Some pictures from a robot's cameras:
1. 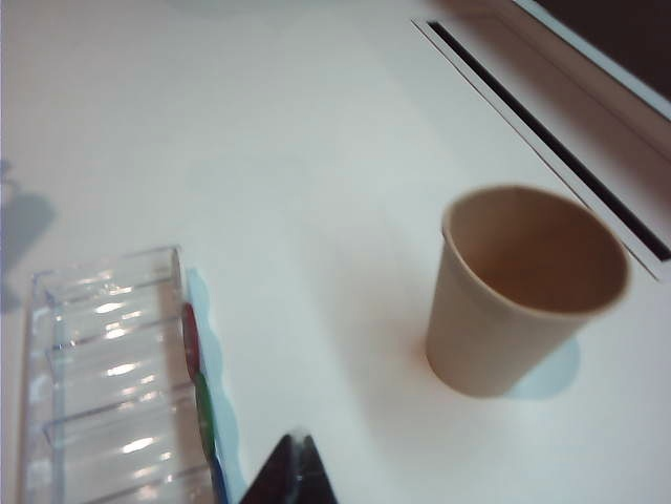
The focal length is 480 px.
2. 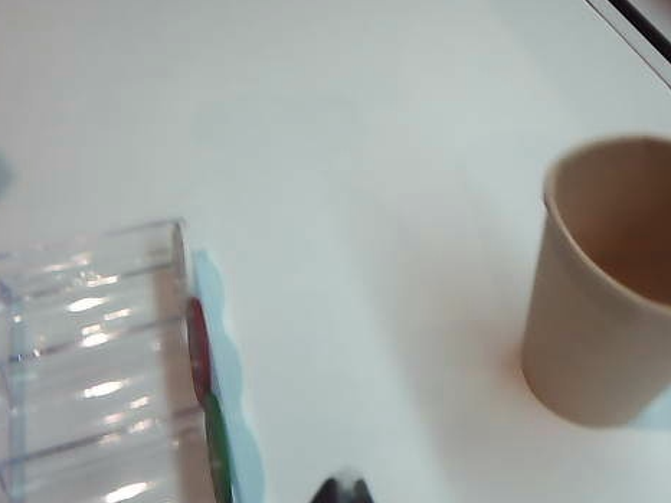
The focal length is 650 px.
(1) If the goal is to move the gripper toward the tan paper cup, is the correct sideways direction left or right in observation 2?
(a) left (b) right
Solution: b
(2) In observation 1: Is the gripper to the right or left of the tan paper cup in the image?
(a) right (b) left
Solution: b
